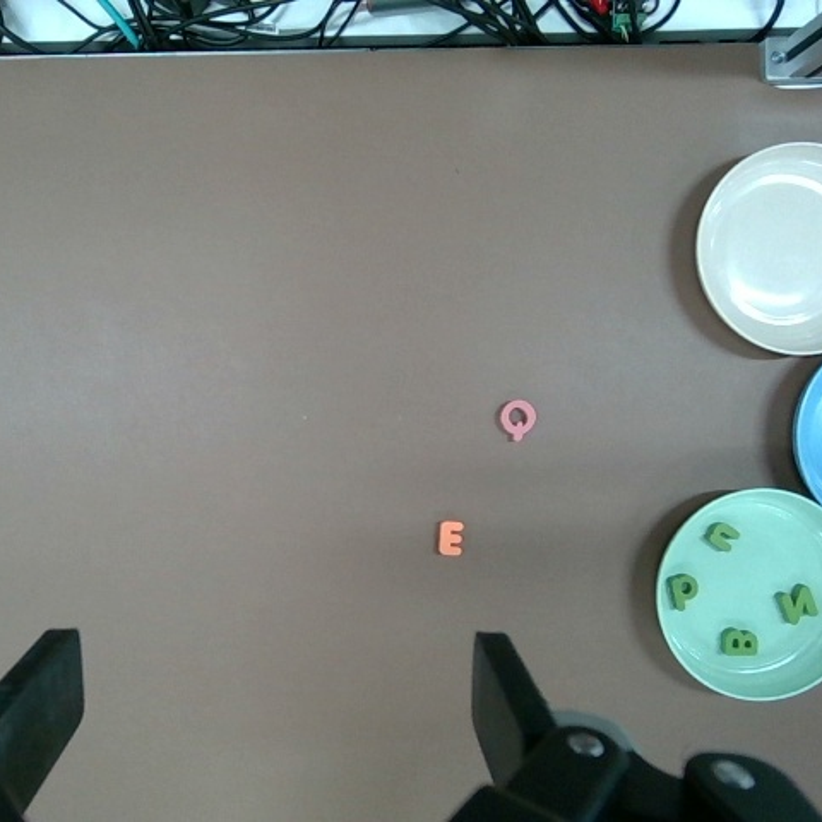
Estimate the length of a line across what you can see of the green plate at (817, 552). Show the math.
Physical span ≈ 19.9 cm
Edge pixels: (758, 488), (758, 701)
Span in the image = 701 − 488 = 213 px
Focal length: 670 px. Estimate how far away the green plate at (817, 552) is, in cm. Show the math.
Depth = focal length × physical span ÷ span in the image = 670 × 19.9 ÷ 213 = 62.6 cm
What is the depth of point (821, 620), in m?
0.631
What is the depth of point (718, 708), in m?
0.640
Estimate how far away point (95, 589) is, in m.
0.630
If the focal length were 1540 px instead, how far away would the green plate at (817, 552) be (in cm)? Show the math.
Depth = focal length × physical span ÷ span in the image = 1540 × 19.9 ÷ 213 = 143.9 cm
